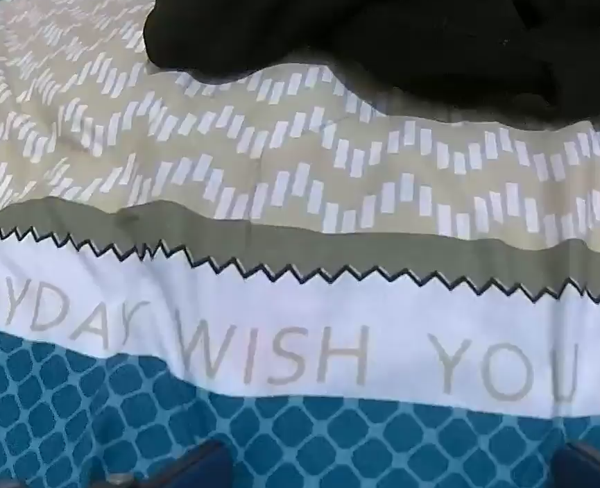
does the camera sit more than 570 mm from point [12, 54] No
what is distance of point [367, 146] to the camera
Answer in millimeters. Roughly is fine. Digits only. 200
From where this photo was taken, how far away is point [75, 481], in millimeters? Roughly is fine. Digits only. 130
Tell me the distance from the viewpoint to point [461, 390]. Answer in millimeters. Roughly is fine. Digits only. 137
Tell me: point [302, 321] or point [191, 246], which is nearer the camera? point [302, 321]
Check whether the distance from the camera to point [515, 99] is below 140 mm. No
